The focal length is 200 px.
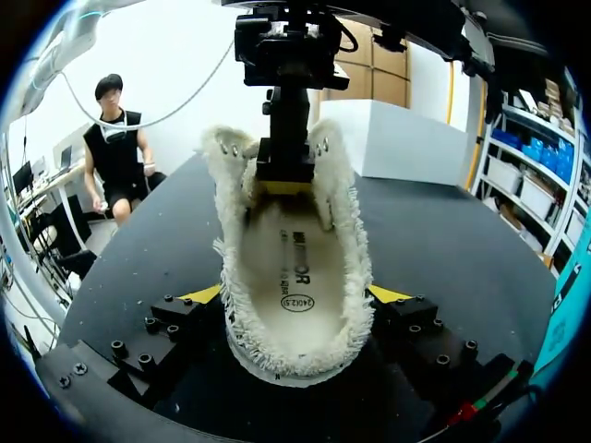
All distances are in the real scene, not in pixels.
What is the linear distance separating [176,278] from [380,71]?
67.10 inches

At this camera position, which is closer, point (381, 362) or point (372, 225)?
point (381, 362)

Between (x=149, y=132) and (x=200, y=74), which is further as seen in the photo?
(x=149, y=132)

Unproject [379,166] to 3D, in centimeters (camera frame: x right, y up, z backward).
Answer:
(15.2, 9.7, -32.9)

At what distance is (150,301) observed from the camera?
0.340ft

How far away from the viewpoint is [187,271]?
5.27 inches

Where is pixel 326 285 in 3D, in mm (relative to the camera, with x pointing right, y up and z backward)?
(18, -39, -111)

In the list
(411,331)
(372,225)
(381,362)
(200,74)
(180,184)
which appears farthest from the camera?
(200,74)

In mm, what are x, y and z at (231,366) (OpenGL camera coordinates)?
(-35, -80, -79)

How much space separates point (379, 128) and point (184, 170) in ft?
1.265

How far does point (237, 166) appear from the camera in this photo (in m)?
0.118

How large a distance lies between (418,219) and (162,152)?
180.5cm

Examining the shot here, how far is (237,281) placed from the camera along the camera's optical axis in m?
0.088

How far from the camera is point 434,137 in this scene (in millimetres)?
299

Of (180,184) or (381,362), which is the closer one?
(381,362)

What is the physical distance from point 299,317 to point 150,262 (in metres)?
0.138

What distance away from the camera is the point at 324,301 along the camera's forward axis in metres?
0.103

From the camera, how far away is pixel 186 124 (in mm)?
1244

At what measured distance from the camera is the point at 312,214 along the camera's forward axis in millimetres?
152

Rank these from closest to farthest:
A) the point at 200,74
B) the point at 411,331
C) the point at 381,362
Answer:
the point at 411,331 < the point at 381,362 < the point at 200,74

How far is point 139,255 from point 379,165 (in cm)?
38.1

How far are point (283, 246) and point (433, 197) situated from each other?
0.302 m

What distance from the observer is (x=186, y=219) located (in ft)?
0.648
